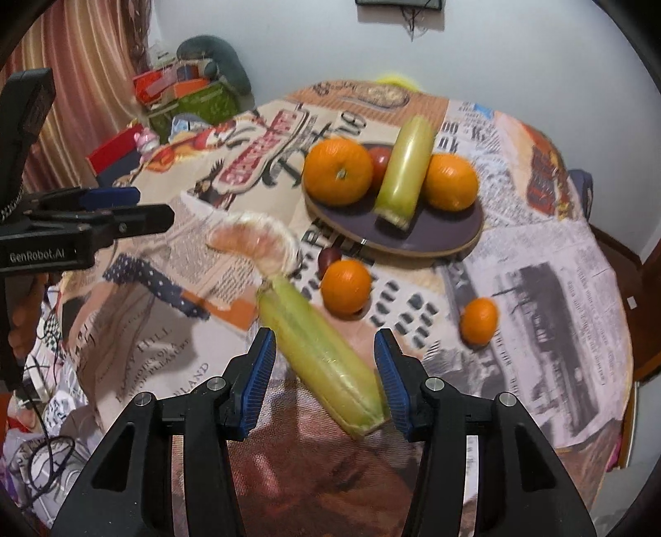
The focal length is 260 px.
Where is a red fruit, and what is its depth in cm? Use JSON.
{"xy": [379, 155], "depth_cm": 23.1}
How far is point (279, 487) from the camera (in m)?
0.107
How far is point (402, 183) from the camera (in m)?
0.200
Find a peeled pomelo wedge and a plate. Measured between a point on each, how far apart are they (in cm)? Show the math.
Peeled pomelo wedge: pixel (255, 236), depth ≈ 21.7 cm
Plate: pixel (437, 234), depth ≈ 21.7 cm
Difference in the image plane ≈ 16.4 cm
Depth difference = 21.7 − 21.7 = 0.0 cm
Total distance = √(difference in the image plane² + depth difference²) = √(16.4² + 0.0²) = 16.4 cm
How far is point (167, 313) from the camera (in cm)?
18.0
